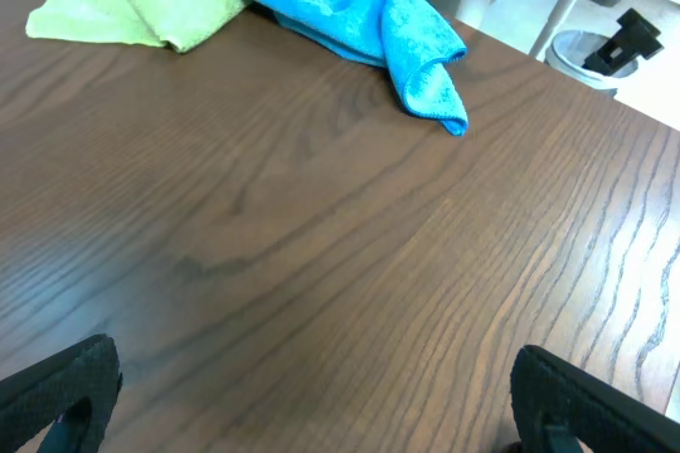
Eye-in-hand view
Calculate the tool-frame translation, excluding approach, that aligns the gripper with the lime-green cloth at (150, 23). 0.15 m left, 0.08 m up
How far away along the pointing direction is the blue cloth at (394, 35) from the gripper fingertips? roughly 0.31 m
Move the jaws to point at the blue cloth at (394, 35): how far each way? 0.07 m right, 0.07 m up
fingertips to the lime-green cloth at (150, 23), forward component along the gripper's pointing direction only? roughly 0.33 m
